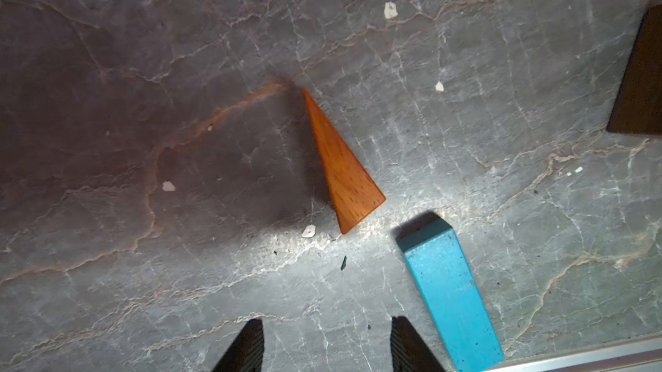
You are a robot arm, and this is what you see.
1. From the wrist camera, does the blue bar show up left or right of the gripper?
Right.
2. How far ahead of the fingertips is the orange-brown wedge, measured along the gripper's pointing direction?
1.8 inches.
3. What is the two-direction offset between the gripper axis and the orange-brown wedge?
Right by 0.2 inches; up by 1.6 inches.
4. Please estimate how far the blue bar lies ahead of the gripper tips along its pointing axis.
1.8 inches.
